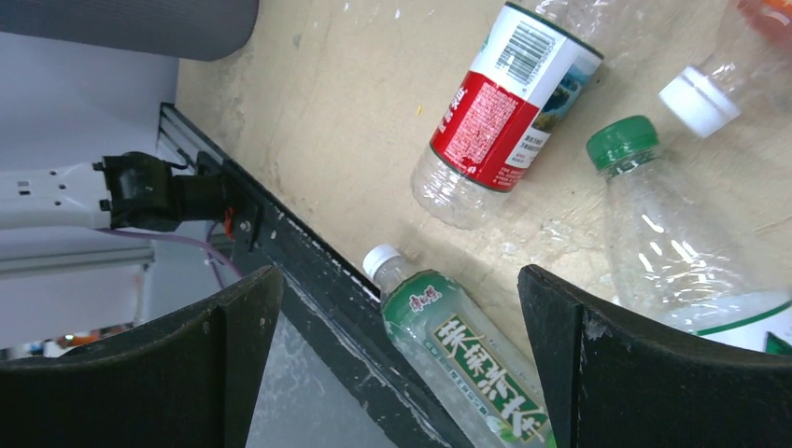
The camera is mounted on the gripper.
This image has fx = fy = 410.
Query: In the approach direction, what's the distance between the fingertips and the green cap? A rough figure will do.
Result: 7 cm
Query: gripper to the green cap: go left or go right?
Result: right
